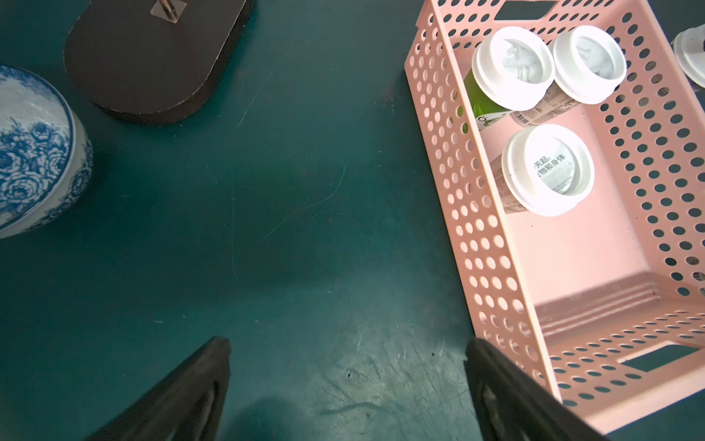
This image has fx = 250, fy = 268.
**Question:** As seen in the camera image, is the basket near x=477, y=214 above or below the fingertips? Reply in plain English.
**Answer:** In the camera image, the basket near x=477, y=214 is above the fingertips.

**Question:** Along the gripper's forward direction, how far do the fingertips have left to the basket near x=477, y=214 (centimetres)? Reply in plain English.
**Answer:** Still 11.5 cm.

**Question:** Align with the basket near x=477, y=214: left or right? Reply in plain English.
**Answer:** Right, I think.

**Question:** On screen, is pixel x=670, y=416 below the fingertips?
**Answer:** Yes.

